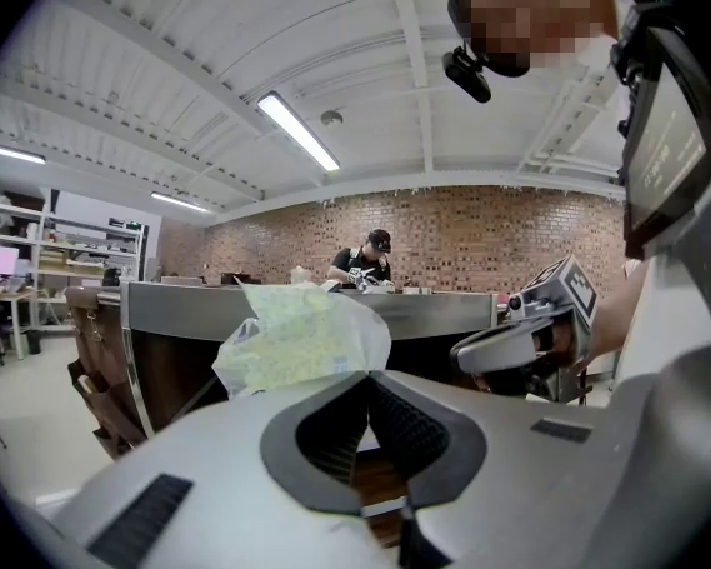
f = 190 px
Query: For the surface at (x=451, y=175) and the surface at (x=260, y=124), whose distance to the camera is larger? Format: JSON
Result: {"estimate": "surface at (x=451, y=175)"}
Query: how far between the surface at (x=477, y=230) and the surface at (x=451, y=175)
In m, please. Format: JSON
Result: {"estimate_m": 0.80}
Query: Less than 4.9 m between the lens and the surface at (x=477, y=230)? Format: JSON
Result: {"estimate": true}
Query: Which lies at the greater depth: the surface at (x=417, y=178) or the surface at (x=396, y=333)? Format: JSON
Result: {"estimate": "surface at (x=417, y=178)"}
Query: Is the surface at (x=462, y=228) set back farther from the camera than the surface at (x=183, y=302)? Format: JSON
Result: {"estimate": true}
Query: How far is it from the surface at (x=183, y=302) over to the surface at (x=396, y=333), in m? Format: JSON
Result: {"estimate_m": 0.33}
